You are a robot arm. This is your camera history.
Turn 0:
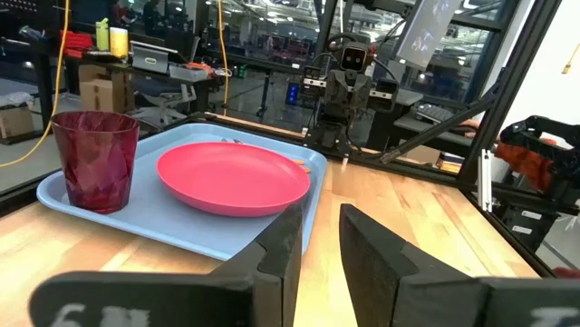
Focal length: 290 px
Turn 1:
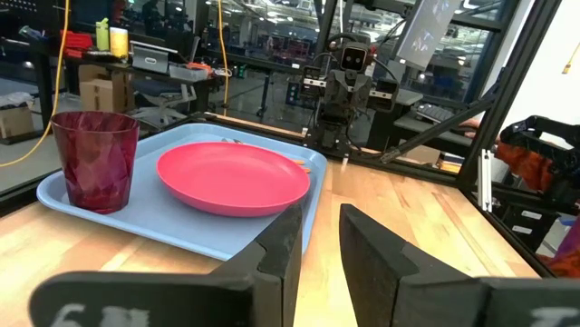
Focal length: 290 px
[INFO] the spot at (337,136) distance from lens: 0.76 meters.
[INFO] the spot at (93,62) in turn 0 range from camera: 1.99 meters.
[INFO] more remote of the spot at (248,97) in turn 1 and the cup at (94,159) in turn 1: The spot at (248,97) in turn 1.
